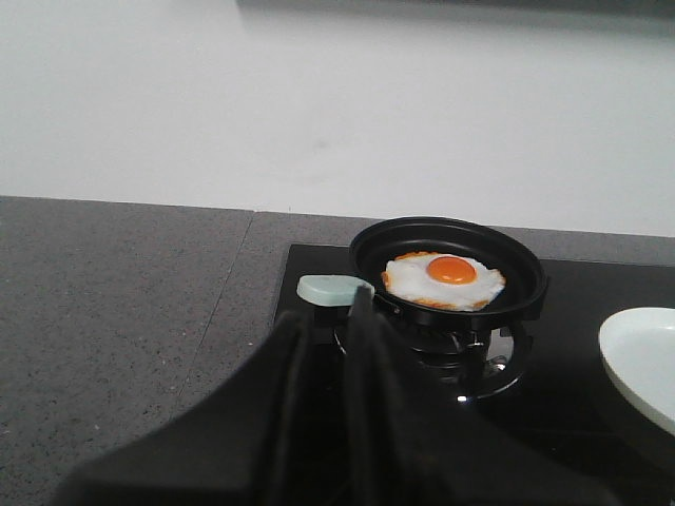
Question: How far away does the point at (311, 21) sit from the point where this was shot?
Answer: 61.8 centimeters

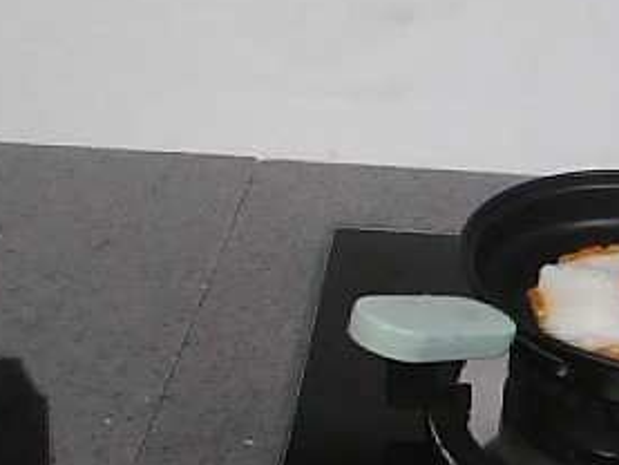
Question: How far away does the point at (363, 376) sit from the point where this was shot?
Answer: 51.3 centimeters

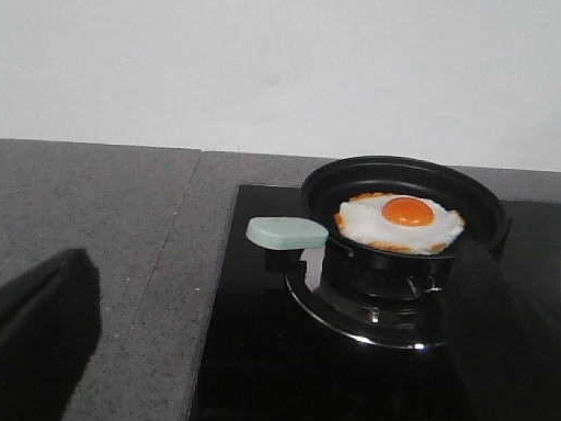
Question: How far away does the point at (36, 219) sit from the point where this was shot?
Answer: 55.9 centimeters

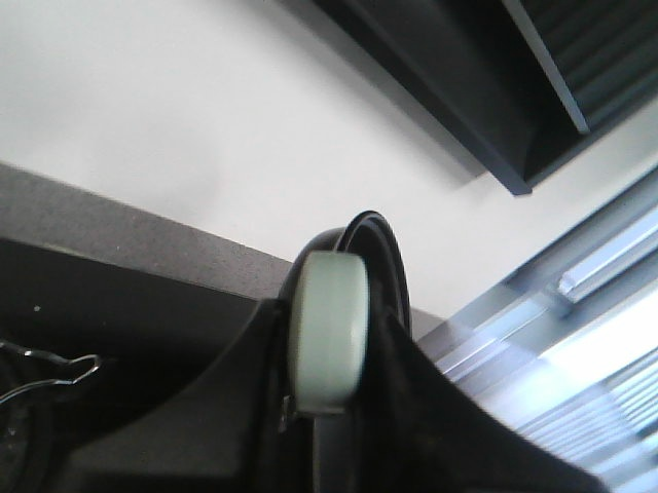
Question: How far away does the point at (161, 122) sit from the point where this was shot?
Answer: 50.8 centimeters

